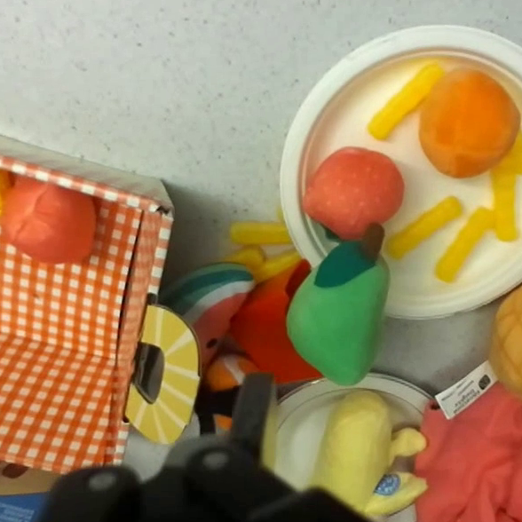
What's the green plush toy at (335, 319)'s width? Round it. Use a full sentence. Measured across, the green plush toy at (335, 319) comes to 5 cm.
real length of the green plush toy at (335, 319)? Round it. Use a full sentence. The longest measurement of the green plush toy at (335, 319) is around 8 cm.
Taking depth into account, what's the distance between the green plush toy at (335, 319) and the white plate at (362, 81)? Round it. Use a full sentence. In the real scene, the green plush toy at (335, 319) and the white plate at (362, 81) are separated by 14 cm, point to point.
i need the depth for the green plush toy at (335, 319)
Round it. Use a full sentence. The depth of the green plush toy at (335, 319) is 36 cm.
